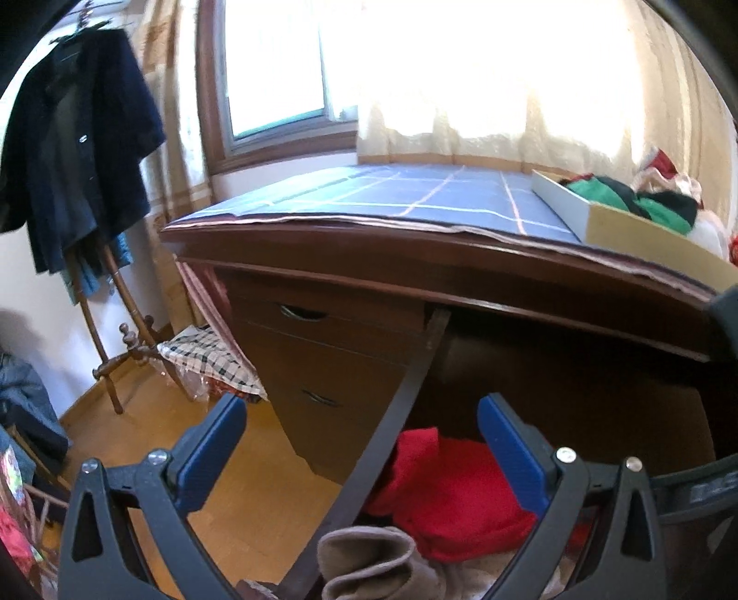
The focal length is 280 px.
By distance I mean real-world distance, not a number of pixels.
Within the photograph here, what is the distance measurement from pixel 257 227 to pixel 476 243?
0.595 ft

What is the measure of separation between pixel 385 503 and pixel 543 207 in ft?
0.979

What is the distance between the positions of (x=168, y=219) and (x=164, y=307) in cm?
50.1

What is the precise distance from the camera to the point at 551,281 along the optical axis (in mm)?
145

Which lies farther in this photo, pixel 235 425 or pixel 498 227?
pixel 498 227

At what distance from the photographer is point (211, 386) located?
92.3 centimetres

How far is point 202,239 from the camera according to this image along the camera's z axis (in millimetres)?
283

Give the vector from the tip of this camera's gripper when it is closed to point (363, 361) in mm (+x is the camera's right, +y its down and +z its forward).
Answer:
(3, 18, 196)

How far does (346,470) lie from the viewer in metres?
0.575

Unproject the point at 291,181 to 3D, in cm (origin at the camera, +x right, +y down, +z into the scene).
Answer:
(-12.8, -24.7, 46.8)

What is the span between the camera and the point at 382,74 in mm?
524

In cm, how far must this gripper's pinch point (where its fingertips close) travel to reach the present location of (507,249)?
11.6

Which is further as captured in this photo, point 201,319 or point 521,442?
point 201,319

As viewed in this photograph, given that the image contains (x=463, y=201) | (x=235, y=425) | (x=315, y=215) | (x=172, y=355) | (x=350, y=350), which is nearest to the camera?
(x=235, y=425)

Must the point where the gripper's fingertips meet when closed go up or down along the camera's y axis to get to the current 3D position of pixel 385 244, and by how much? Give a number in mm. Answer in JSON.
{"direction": "up", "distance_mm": 83}

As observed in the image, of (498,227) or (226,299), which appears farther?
(226,299)

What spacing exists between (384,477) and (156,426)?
3.798 feet

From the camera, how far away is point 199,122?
0.893m

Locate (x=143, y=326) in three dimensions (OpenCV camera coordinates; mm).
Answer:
(-845, 39, 861)

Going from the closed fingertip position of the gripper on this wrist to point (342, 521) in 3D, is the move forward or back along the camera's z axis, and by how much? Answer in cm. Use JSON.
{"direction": "back", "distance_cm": 3.5}

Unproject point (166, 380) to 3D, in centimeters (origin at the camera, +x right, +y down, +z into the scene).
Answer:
(-88.5, 29.1, 104.0)

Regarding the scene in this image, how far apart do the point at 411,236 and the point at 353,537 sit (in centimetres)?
16.5

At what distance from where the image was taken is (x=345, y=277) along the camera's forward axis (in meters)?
0.228

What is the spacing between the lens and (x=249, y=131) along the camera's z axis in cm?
92.7

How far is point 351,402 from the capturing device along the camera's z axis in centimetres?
38.9

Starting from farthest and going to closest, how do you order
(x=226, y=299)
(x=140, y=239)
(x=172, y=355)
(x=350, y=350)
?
1. (x=140, y=239)
2. (x=172, y=355)
3. (x=226, y=299)
4. (x=350, y=350)

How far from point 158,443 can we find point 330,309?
0.996 m
